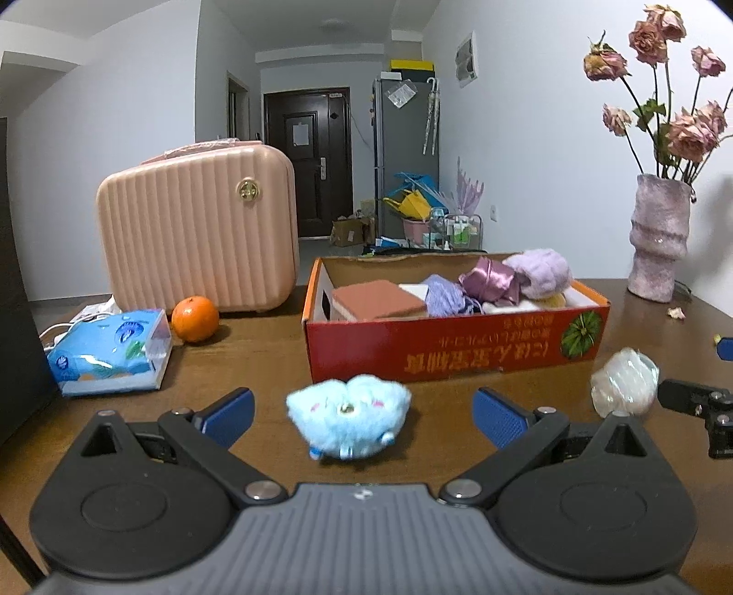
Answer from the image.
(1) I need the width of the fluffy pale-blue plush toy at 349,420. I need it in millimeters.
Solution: 82 millimeters
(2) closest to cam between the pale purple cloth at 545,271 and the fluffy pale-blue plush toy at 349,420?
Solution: the fluffy pale-blue plush toy
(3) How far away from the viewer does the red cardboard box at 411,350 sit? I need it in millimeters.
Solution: 300 millimeters
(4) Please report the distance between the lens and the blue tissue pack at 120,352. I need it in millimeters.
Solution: 277 millimeters
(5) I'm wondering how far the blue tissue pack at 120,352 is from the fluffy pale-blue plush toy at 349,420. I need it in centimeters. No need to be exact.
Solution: 24 centimeters
